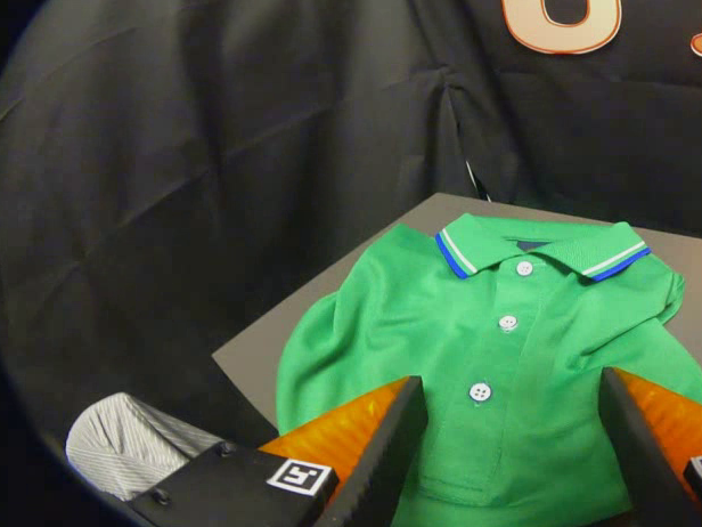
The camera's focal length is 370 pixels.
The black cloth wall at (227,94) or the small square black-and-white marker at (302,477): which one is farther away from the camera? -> The more distant is the black cloth wall.
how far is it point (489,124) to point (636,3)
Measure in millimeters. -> Estimated: 580 mm.
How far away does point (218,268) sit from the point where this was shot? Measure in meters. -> 0.784 m or so.
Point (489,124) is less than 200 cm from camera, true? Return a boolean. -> True
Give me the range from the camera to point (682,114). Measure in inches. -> Depth: 18.4 in.
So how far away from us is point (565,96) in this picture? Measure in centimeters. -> It's roughly 68.5 cm from the lens.
